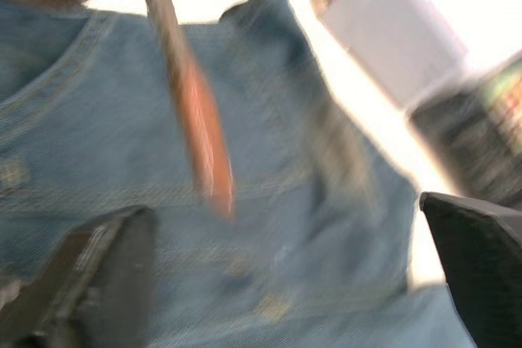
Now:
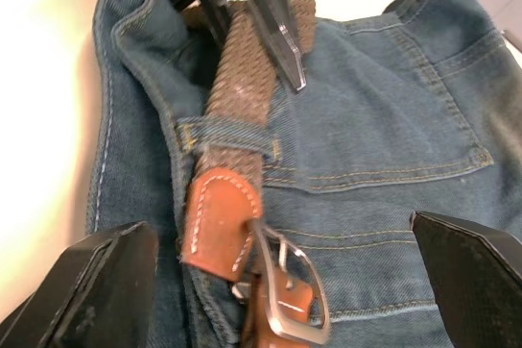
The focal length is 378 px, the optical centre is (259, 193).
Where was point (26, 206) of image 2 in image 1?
out of view
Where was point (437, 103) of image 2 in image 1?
[259, 117]
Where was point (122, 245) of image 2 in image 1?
on the gripper
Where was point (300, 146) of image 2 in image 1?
[82, 160]
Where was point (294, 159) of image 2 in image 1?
[69, 175]
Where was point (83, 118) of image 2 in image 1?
out of view
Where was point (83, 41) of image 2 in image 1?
out of view
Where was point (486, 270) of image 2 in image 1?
on the gripper
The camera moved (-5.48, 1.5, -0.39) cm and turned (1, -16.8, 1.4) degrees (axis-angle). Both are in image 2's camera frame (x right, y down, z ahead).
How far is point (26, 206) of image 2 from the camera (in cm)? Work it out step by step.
In image 1: out of view, so can't triangulate
Depth by eye: about 15.1 cm
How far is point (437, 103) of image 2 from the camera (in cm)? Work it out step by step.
In image 1: (259, 117)
Lens distortion: small
Corrected for the turn = (259, 117) rotated by (-1, 16.8, -1.4) degrees = (371, 119)
Parallax in x = 371 - 437 = -66 px
Pixels from centre = 371 - 259 = 112 px
Depth = (focal length * move right - pixels from centre * move ahead) / parallax = (378 * (-5.48) - 112 * (-0.39)) / (-66) = (-2071.44 - (-43.68)) / (-66) = -2027.76 / (-66) = 30.7 cm
